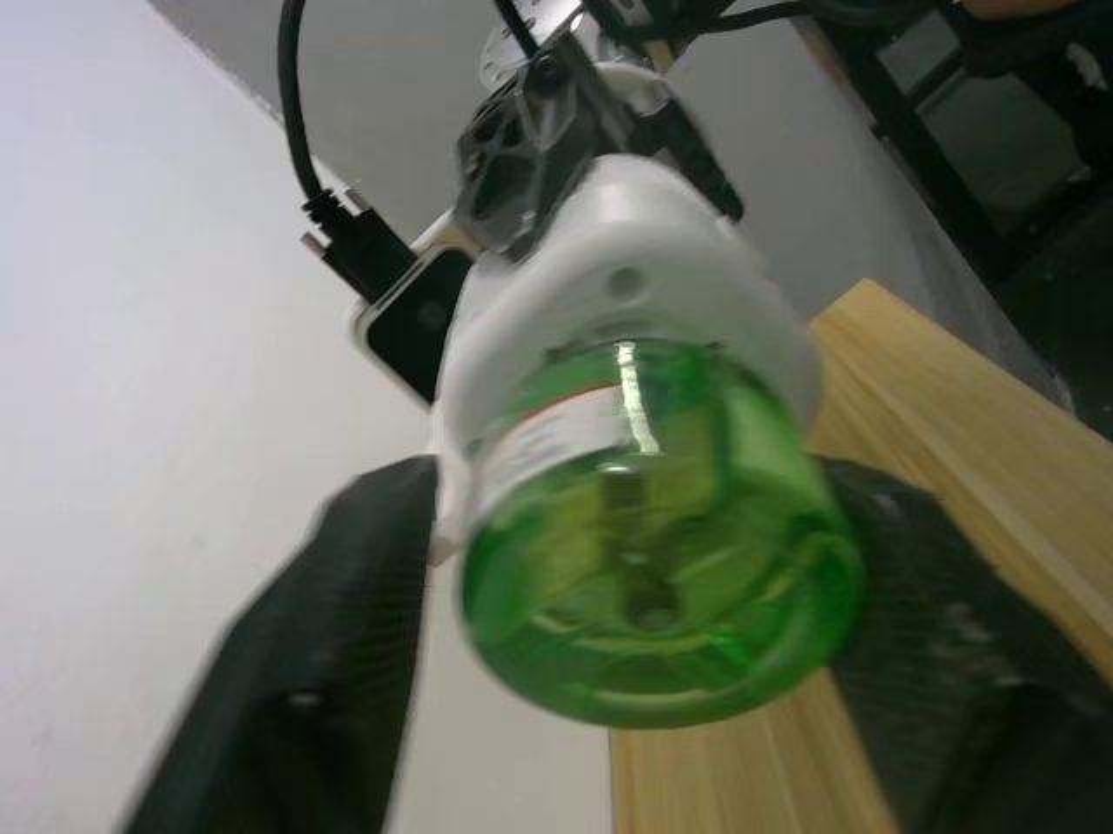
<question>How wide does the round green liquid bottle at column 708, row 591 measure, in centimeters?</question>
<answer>I'd estimate 4.3 centimeters.</answer>
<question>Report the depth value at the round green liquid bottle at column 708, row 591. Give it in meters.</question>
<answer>The depth is 0.082 meters.</answer>
